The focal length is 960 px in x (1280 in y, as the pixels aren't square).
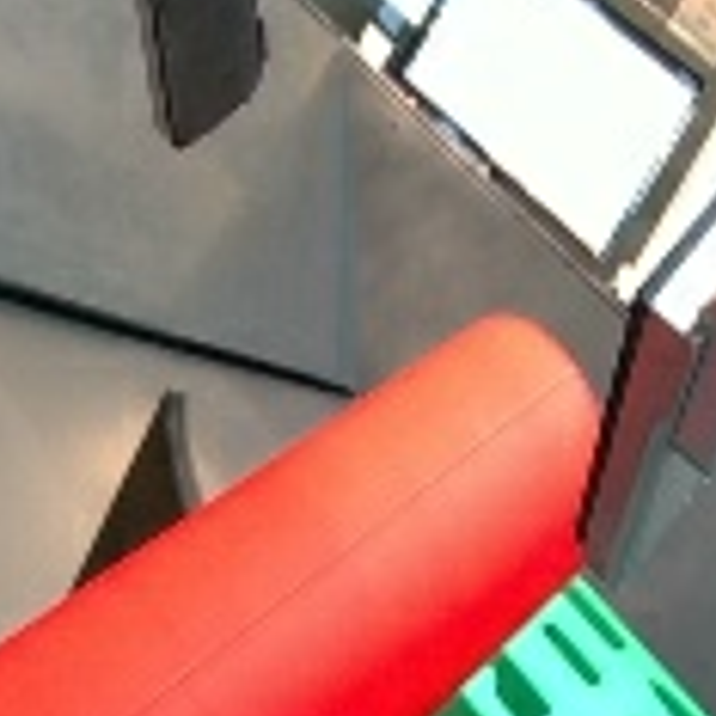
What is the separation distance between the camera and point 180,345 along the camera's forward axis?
51.5 cm

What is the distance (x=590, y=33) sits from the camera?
106.34 inches

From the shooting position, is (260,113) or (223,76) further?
(260,113)

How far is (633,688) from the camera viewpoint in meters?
0.412

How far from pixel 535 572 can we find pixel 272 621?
61 millimetres

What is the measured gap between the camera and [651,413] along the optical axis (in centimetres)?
12.2

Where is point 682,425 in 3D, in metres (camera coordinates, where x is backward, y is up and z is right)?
(-0.120, -0.006, 0.041)

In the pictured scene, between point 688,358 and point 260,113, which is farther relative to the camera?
point 260,113

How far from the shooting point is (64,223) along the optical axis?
0.437 meters

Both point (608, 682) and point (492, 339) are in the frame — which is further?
point (608, 682)

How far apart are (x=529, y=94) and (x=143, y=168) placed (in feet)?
7.839

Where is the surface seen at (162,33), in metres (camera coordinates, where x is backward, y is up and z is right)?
(-0.153, 0.038, -0.031)

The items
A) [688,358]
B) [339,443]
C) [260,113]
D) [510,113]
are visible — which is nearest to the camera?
[688,358]

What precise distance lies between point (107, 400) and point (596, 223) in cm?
235.9

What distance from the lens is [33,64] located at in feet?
1.428

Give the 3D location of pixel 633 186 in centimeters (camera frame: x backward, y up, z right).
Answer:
(-258.8, 33.9, 73.4)

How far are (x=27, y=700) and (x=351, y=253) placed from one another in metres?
0.568

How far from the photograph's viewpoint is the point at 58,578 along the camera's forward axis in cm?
28.8

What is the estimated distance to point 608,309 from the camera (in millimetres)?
625

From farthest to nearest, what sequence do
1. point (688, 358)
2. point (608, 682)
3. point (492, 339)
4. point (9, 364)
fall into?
point (608, 682) → point (9, 364) → point (492, 339) → point (688, 358)

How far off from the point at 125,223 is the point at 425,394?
0.317m

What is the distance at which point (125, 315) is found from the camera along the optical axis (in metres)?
0.466
